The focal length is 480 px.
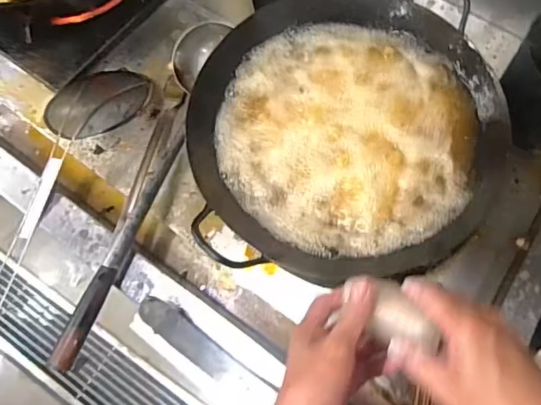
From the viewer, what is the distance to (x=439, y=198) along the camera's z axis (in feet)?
2.08

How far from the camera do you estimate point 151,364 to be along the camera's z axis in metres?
1.56

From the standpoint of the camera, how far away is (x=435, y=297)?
395 mm

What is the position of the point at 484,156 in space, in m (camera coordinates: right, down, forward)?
(0.313, -0.068, 0.661)

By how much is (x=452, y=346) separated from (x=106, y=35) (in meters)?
0.81

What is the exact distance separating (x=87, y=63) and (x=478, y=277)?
750 mm

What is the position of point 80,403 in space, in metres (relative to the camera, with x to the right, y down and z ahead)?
(-0.512, 0.548, 1.569)

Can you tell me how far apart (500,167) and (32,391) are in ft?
4.92

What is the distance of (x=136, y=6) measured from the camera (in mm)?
917

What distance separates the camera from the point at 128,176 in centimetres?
82.3

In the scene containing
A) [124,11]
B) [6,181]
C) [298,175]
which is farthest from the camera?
[124,11]

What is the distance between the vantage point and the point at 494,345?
1.140ft

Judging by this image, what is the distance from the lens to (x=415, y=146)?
65.9 cm

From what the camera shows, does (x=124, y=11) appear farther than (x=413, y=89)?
Yes

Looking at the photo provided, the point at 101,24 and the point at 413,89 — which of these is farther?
the point at 101,24

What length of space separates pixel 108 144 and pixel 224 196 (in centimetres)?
29.5

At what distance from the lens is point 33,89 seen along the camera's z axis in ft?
2.92

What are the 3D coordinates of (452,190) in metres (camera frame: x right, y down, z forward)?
(0.251, -0.018, 0.634)

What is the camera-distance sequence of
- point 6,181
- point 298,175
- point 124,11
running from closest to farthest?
1. point 298,175
2. point 6,181
3. point 124,11

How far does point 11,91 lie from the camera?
2.967 feet

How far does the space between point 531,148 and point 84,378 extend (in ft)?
4.53

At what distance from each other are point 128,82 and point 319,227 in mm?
449

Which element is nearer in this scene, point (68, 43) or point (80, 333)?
point (80, 333)
